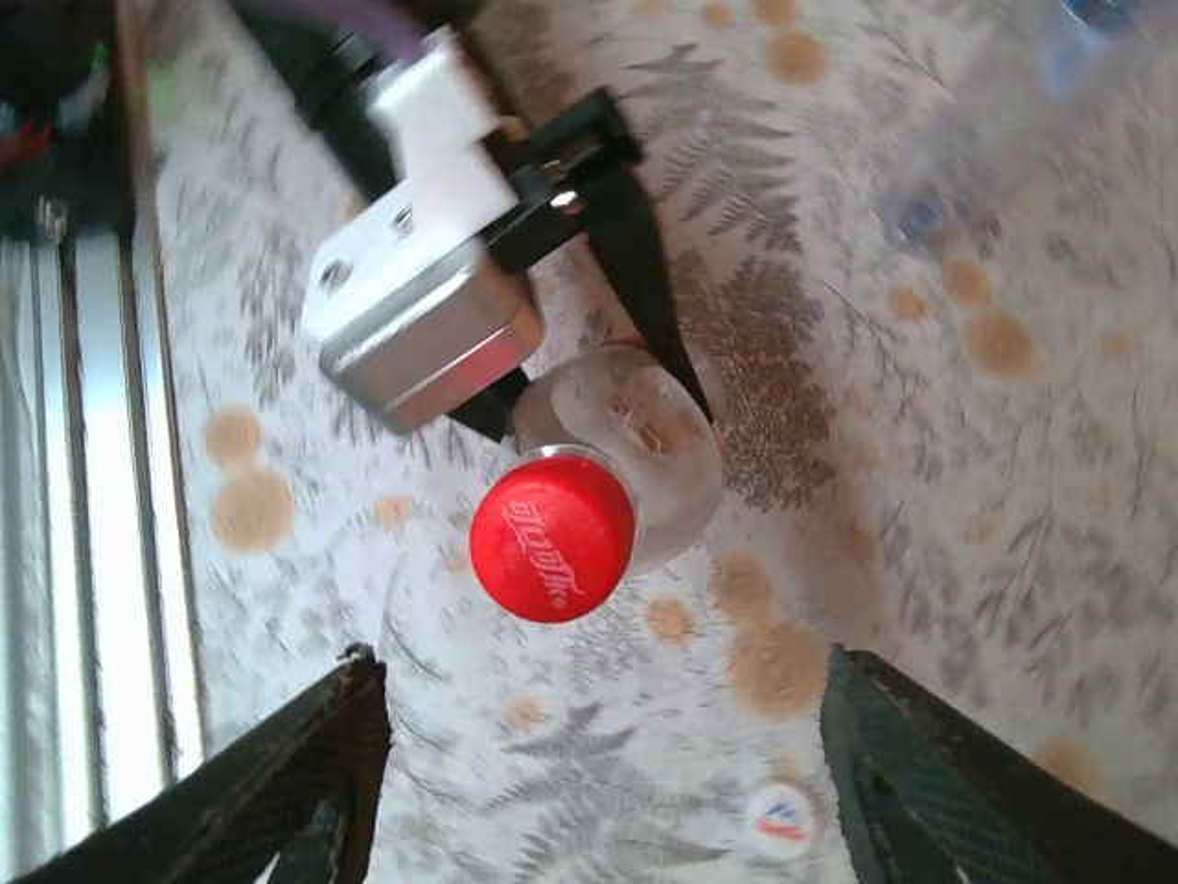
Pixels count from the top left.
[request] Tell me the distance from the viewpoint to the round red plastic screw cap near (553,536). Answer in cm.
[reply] Around 12.9 centimeters.
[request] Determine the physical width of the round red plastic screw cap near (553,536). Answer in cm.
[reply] My estimate is 3.2 centimeters.
